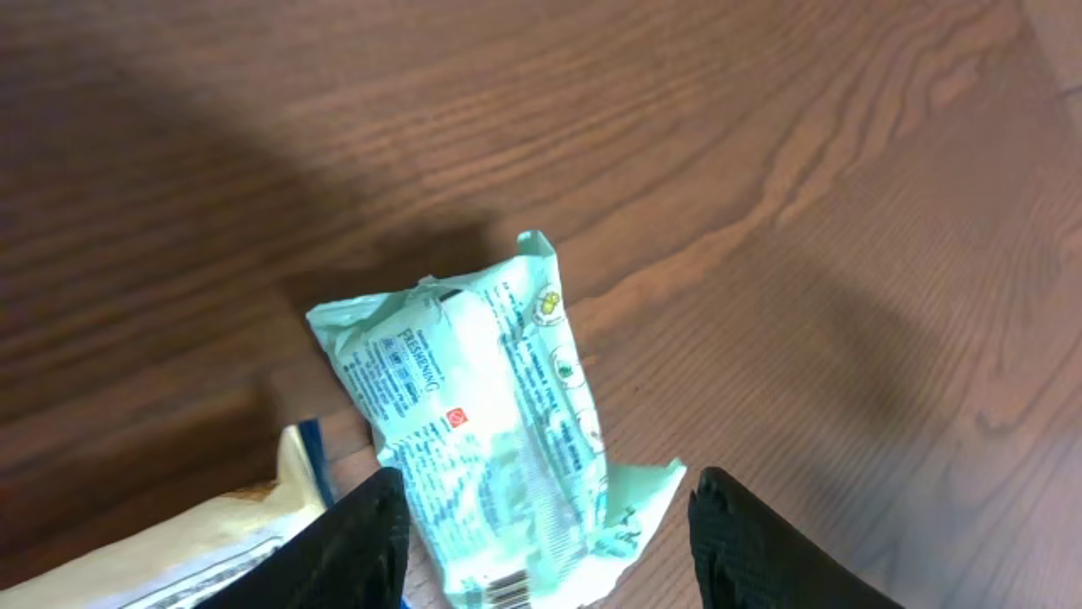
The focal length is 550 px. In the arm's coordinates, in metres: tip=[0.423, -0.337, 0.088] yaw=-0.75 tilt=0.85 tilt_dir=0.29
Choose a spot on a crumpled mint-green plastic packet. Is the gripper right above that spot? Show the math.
Crumpled mint-green plastic packet: at (489, 415)
Where the gripper would land: (424, 479)
Offset right in the image ≈ 0.015 m
Offset up in the image ≈ 0.017 m
Image right, in the arm's axes = (cos(yaw), sin(yaw)) = (cos(-0.75), sin(-0.75)) = (0.732, -0.682)
Image up, in the arm's axes = (-sin(yaw), cos(yaw)) = (0.682, 0.732)
Move = offset right · image right + offset up · image up = 0.015 · (0.732, -0.682) + 0.017 · (0.682, 0.732) = (0.023, 0.002) m
Target = tip + move = (0.423, -0.337) + (0.023, 0.002) = (0.446, -0.335) m
Length of the move = √(0.023² + 0.002²) = 0.023 m
Lined up (within 0.02 m)? 0.023 ≥ 0.02, so no
